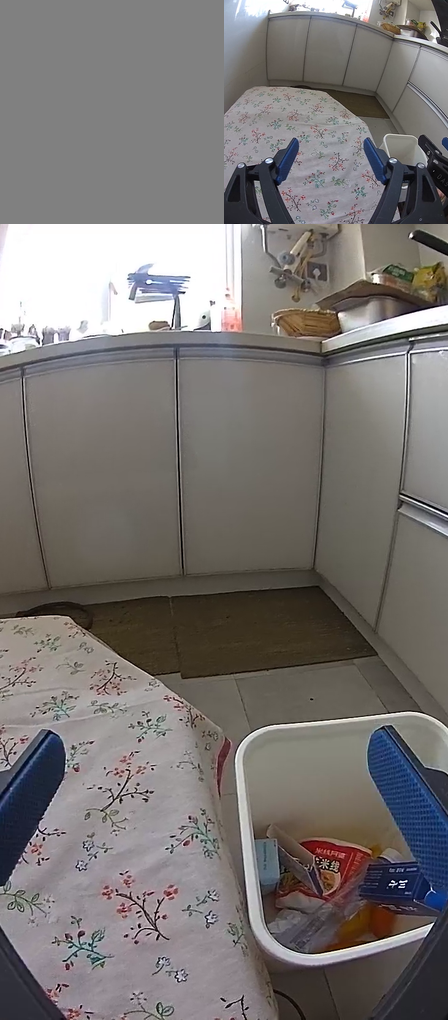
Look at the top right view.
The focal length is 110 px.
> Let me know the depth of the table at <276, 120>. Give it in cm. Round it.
32 cm
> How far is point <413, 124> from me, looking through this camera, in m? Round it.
0.60 m
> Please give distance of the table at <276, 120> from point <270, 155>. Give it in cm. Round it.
13 cm
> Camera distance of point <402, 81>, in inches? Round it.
28 in
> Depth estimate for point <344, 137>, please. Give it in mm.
327 mm
